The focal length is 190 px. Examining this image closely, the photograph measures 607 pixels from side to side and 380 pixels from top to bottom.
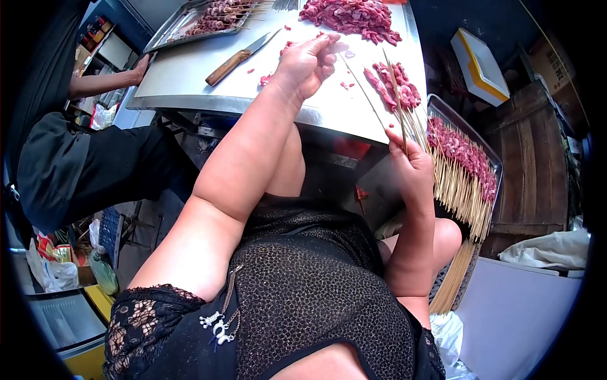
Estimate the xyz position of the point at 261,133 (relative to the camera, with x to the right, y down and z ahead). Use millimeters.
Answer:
(-52, -67, 247)

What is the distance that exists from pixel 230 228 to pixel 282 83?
0.678 feet

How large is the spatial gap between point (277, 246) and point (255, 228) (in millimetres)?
110

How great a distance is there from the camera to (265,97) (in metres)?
0.239

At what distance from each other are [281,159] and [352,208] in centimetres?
60.6

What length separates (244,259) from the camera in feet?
0.720

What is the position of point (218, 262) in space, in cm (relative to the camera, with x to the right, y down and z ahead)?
(-9.0, 8.7, 18.9)

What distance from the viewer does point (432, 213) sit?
25.5 cm

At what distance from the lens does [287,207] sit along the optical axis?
38.2 cm

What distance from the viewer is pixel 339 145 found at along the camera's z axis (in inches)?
28.50

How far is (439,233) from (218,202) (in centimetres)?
41.1

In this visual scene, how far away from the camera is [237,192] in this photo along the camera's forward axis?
24.6cm

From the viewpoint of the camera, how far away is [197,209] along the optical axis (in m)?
0.222

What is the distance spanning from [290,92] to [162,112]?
70.4cm

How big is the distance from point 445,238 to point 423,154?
209mm

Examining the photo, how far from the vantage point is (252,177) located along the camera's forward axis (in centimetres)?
25.5

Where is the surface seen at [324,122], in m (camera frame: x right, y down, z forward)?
(0.042, -0.111, 0.339)

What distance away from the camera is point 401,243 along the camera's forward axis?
29.9cm
